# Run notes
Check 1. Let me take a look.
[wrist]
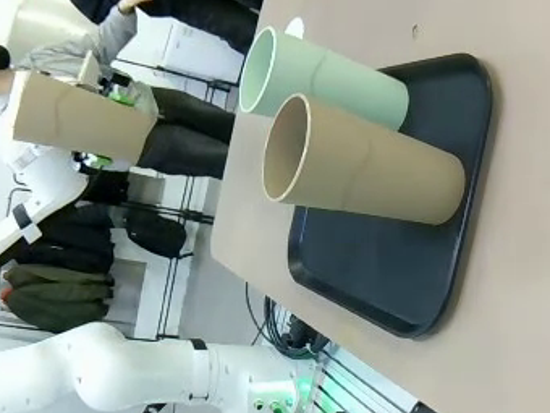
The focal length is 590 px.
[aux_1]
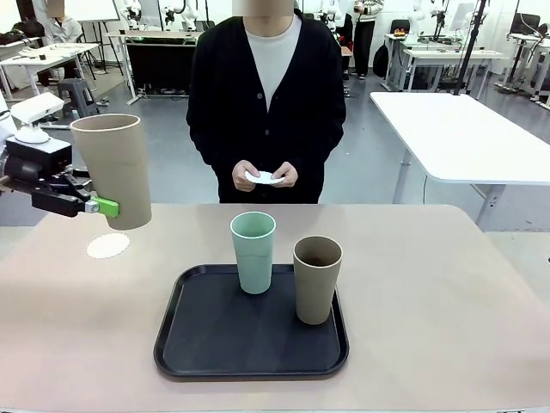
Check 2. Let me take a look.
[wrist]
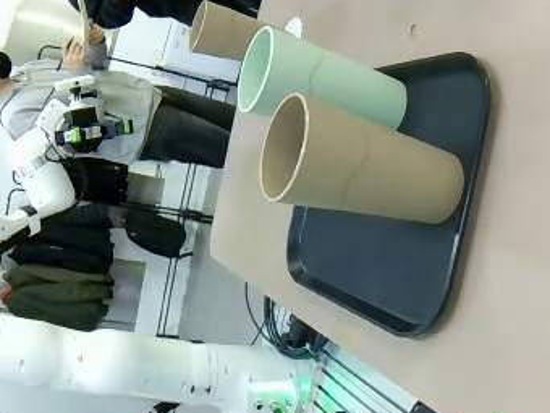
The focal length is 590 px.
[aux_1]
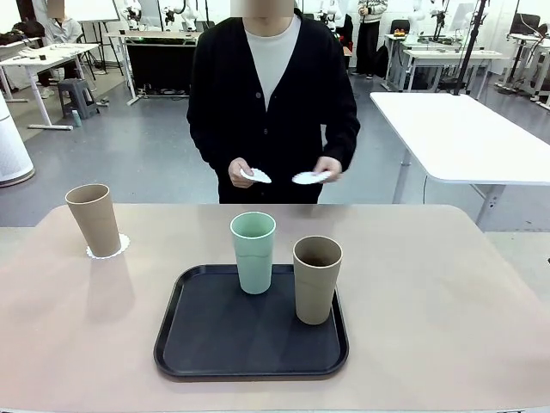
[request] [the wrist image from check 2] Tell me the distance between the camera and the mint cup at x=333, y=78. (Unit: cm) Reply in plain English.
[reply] Relative to the camera, the mint cup at x=333, y=78 sits at a depth of 55.3 cm.
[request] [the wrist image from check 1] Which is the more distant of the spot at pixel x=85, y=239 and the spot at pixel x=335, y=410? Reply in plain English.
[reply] Given the spot at pixel x=85, y=239 and the spot at pixel x=335, y=410, the farther one from the lens is the spot at pixel x=85, y=239.
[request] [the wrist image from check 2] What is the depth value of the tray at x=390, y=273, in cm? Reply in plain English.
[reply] Seen from the camera, the tray at x=390, y=273 lies at a depth of 56.6 cm.
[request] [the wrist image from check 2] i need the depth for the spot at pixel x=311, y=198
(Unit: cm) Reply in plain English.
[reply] From where the picture was taken, the spot at pixel x=311, y=198 is about 44.6 cm away.
